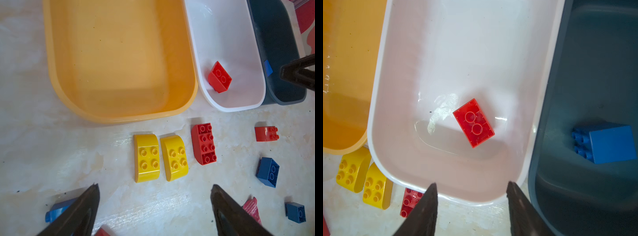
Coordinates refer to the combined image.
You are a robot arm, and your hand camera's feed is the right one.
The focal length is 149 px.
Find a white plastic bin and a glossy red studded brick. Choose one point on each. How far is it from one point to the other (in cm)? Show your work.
White plastic bin: at (400, 140), depth ~ 18.9 cm
Glossy red studded brick: at (474, 122), depth ~ 18.1 cm
Offset in the image plane ~ 9.6 cm
Depth offset = 18.9 - 18.1 = 0.8 cm
Total distance = sqrt(offset in the image plane**2 + depth offset**2) = sqrt(9.6**2 + 0.8**2) = 9.6 cm
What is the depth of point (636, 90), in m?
0.174
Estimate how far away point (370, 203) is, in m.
0.213
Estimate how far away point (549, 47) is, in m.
0.129
